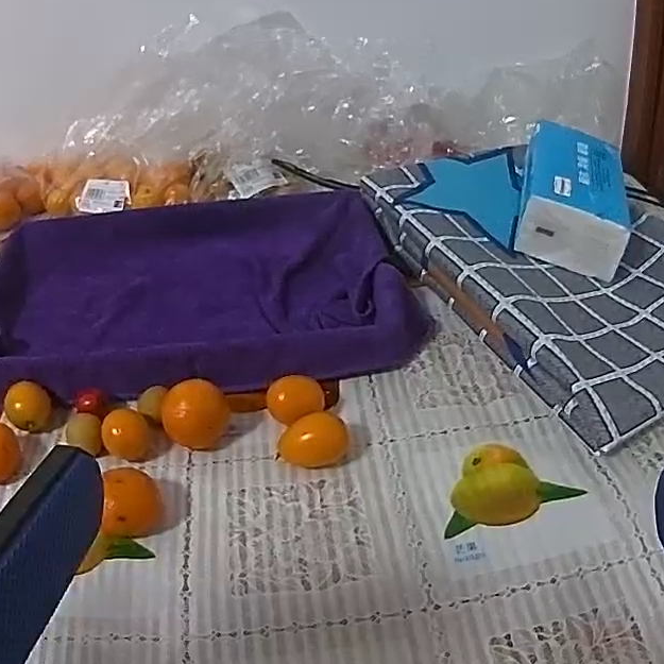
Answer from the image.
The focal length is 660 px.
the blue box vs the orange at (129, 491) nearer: The orange.
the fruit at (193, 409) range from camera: 0.373m.
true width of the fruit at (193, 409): 0.041m.
